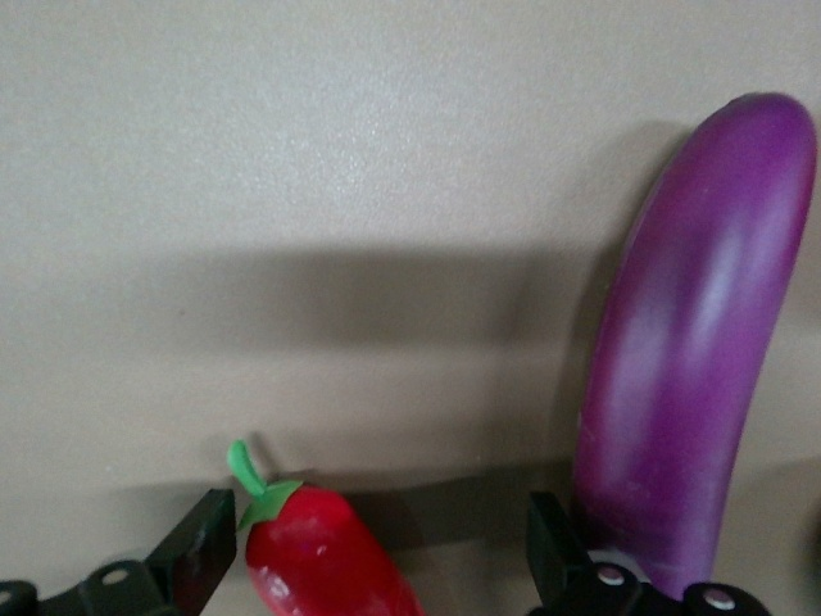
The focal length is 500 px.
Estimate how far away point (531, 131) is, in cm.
13.8
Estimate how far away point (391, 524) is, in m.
0.16
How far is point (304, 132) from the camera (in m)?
0.14
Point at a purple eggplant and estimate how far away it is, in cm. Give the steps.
Position in the image: (699, 285)
Edge pixels: (627, 554), (750, 94)
Span in pixels = sqrt((750 - 627)**2 + (554 - 94)**2) = 476 px
Physical span ~ 11.9 cm
Distance from the camera = focal length * physical span / span in pixels = 500 * 11.9 / 476 = 12.5 cm
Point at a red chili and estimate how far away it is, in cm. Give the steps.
Position in the image: (317, 564)
Edge pixels: (254, 586), (353, 510)
Span in pixels = sqrt((353 - 254)**2 + (586 - 510)**2) = 125 px
Physical span ~ 3.2 cm
Distance from the camera = focal length * physical span / span in pixels = 500 * 3.2 / 125 = 12.8 cm
